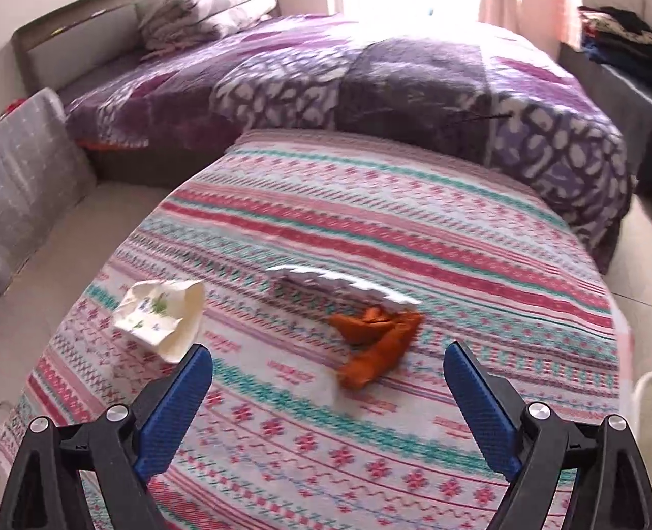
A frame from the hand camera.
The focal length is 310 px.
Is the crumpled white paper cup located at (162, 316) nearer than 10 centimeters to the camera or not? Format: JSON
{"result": false}

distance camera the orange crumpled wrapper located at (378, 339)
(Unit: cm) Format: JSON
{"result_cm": 24.1}

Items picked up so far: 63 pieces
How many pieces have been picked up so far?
So far, 63 pieces have been picked up.

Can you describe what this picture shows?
Two blue-padded gripper fingers are over a striped, patterned cloth with a few crumpled items on it, in front of a bed with a purple and grey cover.

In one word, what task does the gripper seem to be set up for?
Tidying

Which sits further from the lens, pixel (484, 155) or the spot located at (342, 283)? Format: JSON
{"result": "pixel (484, 155)"}

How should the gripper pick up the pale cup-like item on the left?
Grip it gently by its sides so that it isn't crushed any further.

